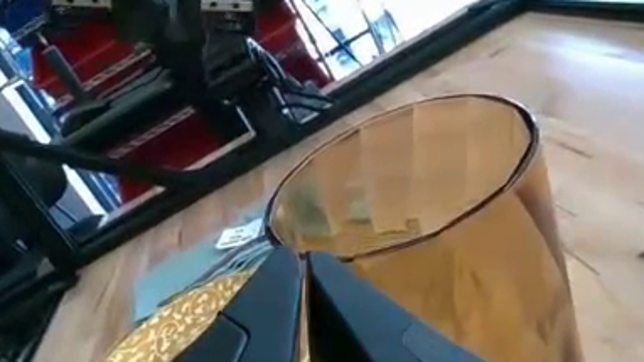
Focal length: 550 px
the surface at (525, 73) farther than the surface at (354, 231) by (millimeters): 400
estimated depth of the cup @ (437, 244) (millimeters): 133
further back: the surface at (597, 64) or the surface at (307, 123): surface at (307, 123)
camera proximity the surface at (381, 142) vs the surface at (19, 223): surface at (381, 142)
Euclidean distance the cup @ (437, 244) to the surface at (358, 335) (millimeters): 67
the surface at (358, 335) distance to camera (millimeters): 70
